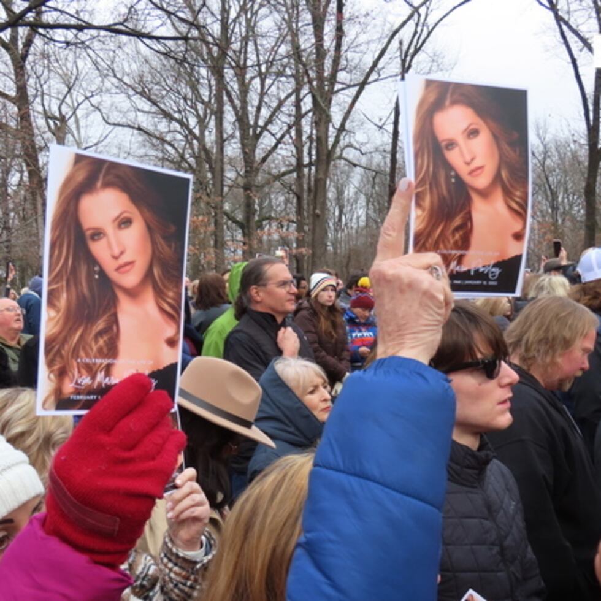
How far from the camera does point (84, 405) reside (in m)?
2.59

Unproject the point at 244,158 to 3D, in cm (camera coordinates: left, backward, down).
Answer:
(185, -2452, -474)

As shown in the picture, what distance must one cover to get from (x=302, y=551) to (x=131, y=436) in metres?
0.39

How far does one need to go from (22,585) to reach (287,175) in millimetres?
27838

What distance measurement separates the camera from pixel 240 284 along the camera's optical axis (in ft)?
17.8

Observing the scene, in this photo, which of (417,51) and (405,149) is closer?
(405,149)

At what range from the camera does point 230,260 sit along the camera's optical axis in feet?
98.0

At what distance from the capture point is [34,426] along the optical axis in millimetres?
2898

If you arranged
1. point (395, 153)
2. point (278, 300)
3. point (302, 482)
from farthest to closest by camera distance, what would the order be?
point (395, 153) > point (278, 300) > point (302, 482)

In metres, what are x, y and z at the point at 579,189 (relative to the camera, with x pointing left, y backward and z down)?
(-18.24, -47.97, -7.23)

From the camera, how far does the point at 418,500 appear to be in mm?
1044

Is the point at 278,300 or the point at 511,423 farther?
the point at 278,300

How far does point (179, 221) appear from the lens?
111 inches

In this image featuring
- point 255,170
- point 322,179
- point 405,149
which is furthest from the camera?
point 255,170

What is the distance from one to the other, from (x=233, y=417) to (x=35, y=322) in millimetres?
6417

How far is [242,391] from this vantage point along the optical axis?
3.12 m

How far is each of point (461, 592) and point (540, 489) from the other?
774mm

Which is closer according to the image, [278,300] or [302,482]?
[302,482]

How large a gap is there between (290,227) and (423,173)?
39.1 meters

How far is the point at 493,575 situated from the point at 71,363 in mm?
1553

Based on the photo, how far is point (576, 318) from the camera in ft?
11.3

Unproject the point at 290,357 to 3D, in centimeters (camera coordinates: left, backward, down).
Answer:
(5, -411, 32)

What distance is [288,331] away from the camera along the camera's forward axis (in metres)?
5.16
